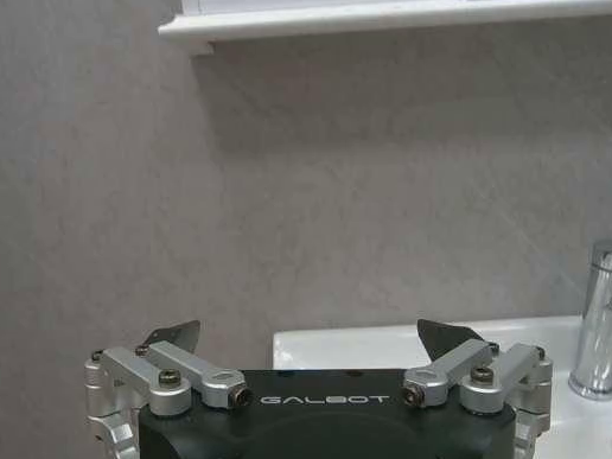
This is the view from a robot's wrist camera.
What is the depth value of point column 313, row 359? Reply in plain English. Maybe 0.601 metres.
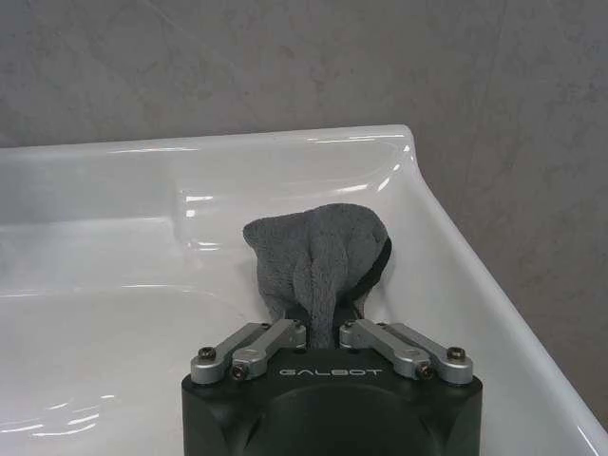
What is the depth value of point column 93, row 229? Reply in plain English. Maybe 0.336 metres.
